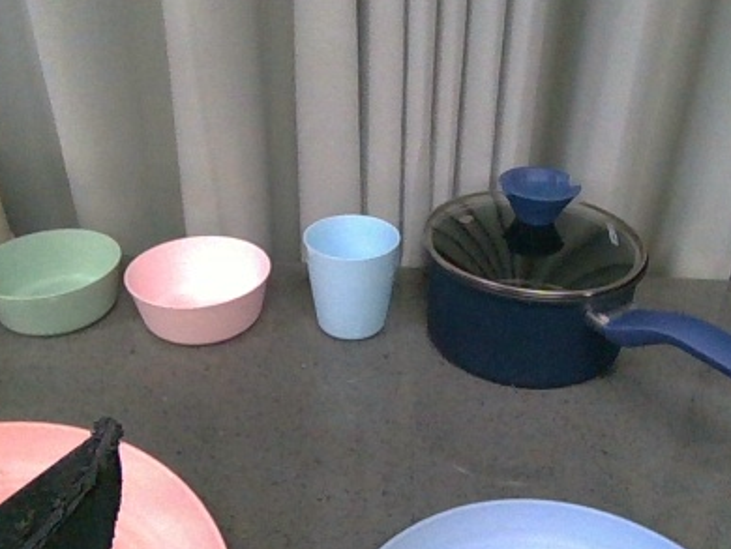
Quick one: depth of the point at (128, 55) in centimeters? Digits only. 66.0
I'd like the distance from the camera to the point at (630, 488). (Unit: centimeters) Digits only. 46.8
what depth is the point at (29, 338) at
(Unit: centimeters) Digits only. 59.9
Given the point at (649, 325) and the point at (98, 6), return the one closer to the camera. point at (649, 325)
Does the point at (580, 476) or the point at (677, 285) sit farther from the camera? point at (677, 285)
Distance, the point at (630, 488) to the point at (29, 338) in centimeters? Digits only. 46.6
